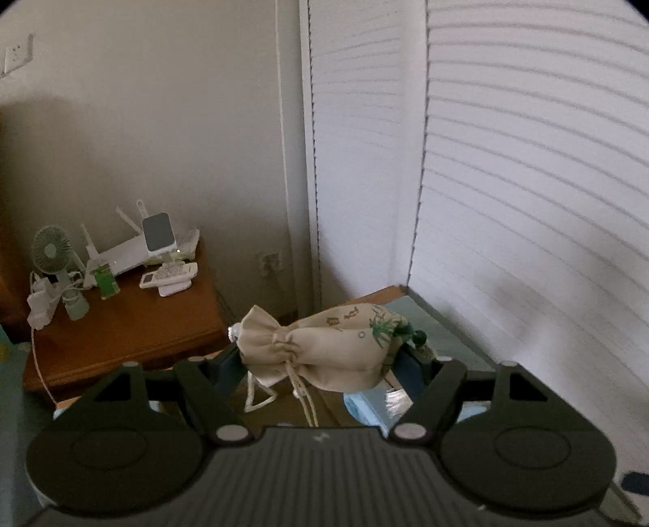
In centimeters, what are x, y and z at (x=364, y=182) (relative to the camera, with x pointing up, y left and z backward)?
(18.2, -8.9, -59.0)

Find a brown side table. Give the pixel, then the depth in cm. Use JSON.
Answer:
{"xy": [122, 324], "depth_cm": 49.4}

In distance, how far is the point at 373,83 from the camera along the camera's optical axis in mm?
456

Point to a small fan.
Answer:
(50, 247)

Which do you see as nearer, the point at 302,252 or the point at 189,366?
the point at 189,366

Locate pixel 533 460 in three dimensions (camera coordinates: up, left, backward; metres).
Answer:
(-0.038, -0.043, -0.041)

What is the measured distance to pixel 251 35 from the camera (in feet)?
1.936

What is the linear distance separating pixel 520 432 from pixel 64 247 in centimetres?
70.8

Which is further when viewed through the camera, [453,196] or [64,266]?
[64,266]

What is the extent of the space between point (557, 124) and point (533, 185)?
2.85 inches

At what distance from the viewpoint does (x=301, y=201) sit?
0.892 metres

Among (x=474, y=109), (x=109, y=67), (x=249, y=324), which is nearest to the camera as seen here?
(x=249, y=324)

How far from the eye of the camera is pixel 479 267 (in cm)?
34.4

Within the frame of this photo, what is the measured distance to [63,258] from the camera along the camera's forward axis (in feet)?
1.515

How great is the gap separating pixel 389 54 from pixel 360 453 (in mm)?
523

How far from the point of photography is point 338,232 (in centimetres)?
77.8

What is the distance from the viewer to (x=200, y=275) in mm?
628

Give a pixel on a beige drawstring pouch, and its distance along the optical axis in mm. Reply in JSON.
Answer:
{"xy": [325, 348], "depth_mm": 126}

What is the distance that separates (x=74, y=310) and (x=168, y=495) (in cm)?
68.9

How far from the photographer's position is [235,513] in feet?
0.118
